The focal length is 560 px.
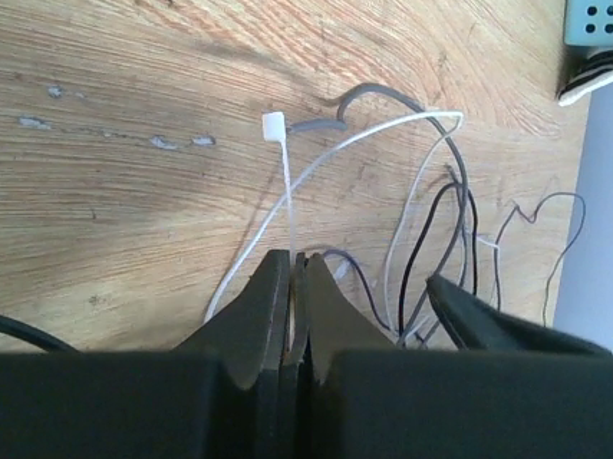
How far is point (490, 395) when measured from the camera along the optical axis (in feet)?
0.110

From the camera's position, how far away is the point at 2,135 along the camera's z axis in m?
0.118

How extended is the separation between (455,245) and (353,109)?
164 millimetres

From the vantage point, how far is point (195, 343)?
8.5 centimetres

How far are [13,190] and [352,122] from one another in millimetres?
146

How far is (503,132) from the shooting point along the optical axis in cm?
40.5

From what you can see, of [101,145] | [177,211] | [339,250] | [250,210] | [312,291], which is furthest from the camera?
[339,250]

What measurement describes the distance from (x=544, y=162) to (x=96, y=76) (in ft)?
1.552

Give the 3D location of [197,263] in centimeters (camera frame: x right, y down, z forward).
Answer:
(-3.4, 1.0, 17.5)

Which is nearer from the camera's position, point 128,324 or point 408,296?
point 128,324

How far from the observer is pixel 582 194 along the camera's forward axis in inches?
28.67

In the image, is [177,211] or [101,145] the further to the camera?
[177,211]

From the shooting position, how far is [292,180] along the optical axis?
208 mm

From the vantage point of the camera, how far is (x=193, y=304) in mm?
178

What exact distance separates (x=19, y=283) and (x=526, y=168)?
0.431m

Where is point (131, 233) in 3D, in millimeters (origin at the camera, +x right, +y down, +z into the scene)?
(-48, 1, 152)

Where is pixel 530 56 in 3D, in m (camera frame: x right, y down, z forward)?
(0.172, -0.133, 0.428)

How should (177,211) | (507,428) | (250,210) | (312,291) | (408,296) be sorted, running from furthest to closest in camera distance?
(408,296) → (250,210) → (177,211) → (312,291) → (507,428)

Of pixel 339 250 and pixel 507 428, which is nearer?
pixel 507 428

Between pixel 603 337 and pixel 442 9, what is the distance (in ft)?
1.951

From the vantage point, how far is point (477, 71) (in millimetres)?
341

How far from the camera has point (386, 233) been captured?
28.0cm

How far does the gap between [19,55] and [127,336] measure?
0.080 meters
